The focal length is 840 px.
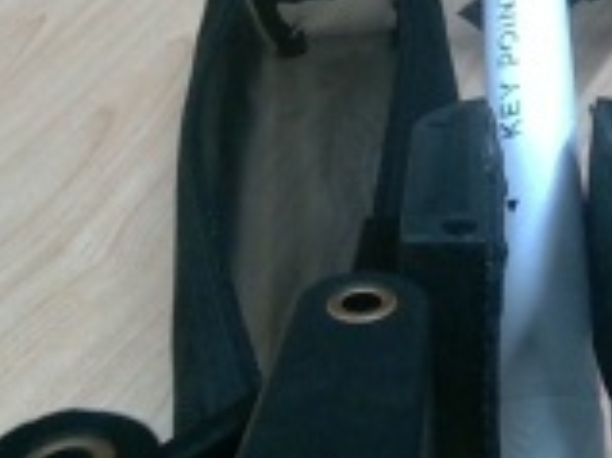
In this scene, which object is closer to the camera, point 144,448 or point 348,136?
point 144,448

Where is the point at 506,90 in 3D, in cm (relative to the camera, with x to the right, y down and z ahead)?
(2.9, -2.0, 11.7)

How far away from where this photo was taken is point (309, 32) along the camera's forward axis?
1.066 feet

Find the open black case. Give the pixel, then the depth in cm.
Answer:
(309, 98), 30.6 cm

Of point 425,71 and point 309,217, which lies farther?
point 309,217

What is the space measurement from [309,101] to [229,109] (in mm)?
42

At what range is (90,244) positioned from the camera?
11.42 inches

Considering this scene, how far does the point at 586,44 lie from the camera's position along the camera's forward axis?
297 mm

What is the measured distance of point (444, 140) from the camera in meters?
0.10

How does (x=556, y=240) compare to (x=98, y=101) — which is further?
(x=98, y=101)

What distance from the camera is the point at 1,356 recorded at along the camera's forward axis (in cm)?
27.4

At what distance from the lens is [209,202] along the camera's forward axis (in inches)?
7.75

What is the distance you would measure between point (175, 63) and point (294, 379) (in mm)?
276

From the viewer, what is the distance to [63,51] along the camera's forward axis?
343mm

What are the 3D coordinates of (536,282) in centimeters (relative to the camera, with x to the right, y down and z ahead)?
(2.7, 0.6, 9.7)

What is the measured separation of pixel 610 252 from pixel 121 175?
9.28 inches

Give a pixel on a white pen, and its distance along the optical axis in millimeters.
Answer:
(529,71), 117 millimeters

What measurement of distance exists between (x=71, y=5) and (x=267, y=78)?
0.330 ft

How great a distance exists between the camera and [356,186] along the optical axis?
0.28 meters
